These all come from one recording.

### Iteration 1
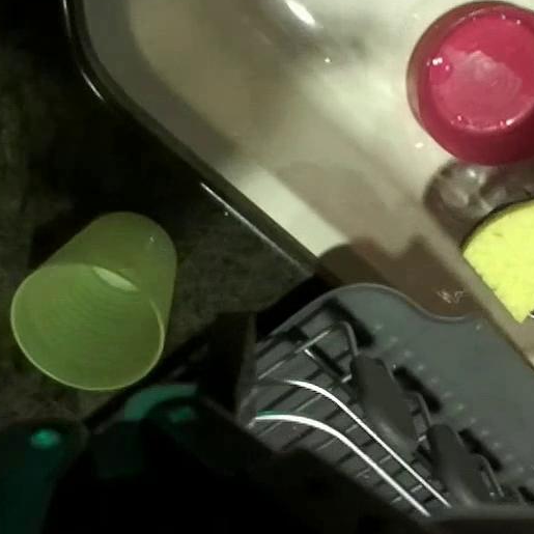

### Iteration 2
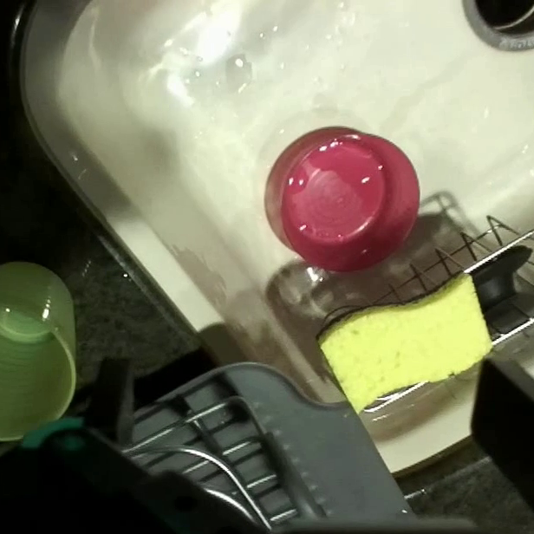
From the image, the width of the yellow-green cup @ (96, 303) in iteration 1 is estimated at 96 mm.
